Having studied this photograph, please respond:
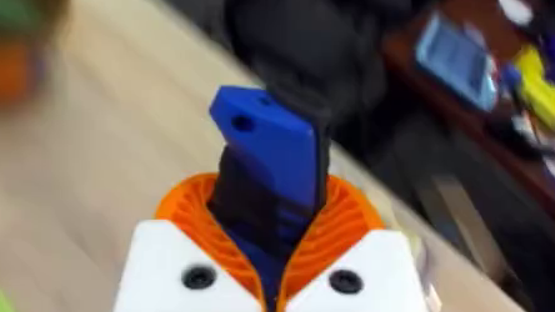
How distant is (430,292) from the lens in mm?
535

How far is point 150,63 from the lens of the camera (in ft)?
1.645

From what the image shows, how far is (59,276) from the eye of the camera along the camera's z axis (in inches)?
12.97

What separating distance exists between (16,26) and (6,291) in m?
0.209

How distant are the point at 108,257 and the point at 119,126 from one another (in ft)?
0.442

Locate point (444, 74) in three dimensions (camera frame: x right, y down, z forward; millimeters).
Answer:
(404, -200, 1127)

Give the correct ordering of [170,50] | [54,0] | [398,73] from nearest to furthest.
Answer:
[54,0] < [170,50] < [398,73]

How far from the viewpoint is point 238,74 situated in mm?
569

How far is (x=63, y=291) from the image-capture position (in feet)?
1.066

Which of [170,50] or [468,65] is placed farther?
[468,65]

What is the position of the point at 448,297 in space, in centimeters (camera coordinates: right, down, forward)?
(20.0, 16.7, 55.0)

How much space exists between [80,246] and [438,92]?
978 millimetres

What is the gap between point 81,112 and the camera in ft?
1.380

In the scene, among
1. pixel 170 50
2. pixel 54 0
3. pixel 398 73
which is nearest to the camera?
pixel 54 0

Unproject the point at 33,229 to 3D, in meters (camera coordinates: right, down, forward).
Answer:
(-0.185, 0.055, 0.339)

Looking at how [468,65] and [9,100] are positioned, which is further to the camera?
[468,65]

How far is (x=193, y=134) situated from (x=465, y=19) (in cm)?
137.1

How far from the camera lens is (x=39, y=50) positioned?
0.350m

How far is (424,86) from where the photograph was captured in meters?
1.119

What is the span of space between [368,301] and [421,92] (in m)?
1.082

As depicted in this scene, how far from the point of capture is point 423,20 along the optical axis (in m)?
1.330

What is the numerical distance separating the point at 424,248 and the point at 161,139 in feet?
1.116

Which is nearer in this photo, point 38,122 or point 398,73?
point 38,122
